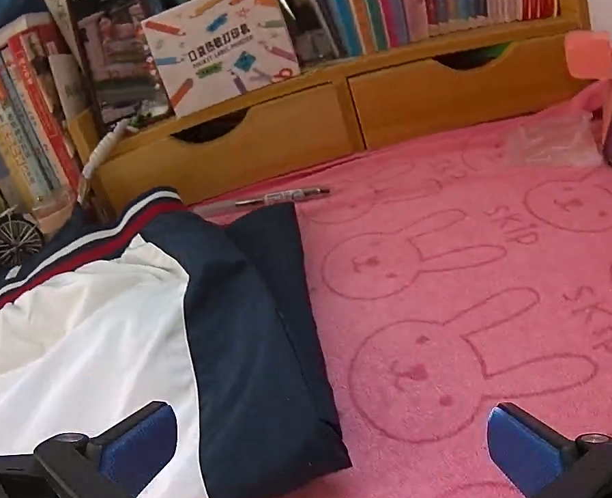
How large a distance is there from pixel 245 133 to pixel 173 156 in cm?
6.8

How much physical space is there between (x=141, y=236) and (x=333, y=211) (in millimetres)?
141

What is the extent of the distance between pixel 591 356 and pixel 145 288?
0.230 meters

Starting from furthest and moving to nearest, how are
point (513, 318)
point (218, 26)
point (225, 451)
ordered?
point (218, 26), point (513, 318), point (225, 451)

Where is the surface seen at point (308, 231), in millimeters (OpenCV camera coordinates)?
(2, -12, 364)

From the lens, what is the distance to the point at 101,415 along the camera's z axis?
217 millimetres

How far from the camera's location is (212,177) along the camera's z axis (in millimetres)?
454

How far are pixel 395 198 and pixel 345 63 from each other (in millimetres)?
138

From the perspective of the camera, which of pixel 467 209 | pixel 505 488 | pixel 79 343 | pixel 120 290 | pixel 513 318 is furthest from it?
pixel 467 209

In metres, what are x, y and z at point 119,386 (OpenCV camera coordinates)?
(-0.090, 0.064, 0.227)

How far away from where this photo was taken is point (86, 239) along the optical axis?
386 millimetres

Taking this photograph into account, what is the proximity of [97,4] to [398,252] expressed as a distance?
371 mm

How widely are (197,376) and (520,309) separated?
156mm

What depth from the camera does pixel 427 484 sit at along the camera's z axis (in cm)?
16.8

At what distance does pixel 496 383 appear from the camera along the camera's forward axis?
198 mm

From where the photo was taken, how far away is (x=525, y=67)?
41.2 cm

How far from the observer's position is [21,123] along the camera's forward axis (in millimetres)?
459

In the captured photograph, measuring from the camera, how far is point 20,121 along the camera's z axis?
0.458 m

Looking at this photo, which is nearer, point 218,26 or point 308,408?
point 308,408

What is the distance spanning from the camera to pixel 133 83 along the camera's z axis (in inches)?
17.77

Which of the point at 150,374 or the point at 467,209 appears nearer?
the point at 150,374

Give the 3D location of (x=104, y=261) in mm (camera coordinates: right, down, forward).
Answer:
(-135, 7, 326)

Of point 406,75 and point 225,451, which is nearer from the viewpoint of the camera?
point 225,451
